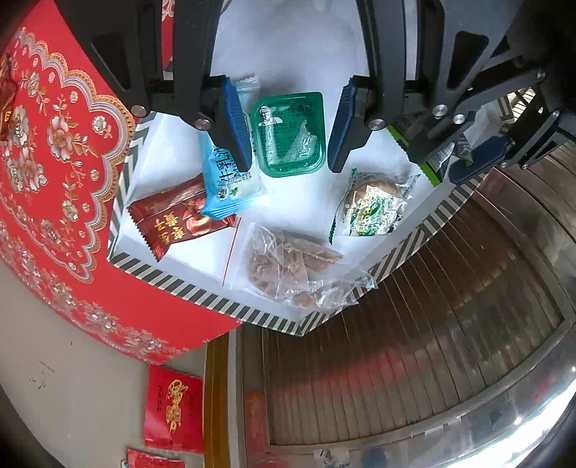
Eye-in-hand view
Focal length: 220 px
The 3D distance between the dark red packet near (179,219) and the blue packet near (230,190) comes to 0.046m.
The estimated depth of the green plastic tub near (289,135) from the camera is 0.125m.
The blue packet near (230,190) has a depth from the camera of 0.133m.
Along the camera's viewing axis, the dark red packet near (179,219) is 0.143m out.
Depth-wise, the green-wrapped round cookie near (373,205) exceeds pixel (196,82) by 0.105m.
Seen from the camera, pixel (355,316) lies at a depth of 0.399m.
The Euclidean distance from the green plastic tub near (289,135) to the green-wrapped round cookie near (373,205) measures 0.080m.
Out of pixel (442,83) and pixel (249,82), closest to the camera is pixel (442,83).
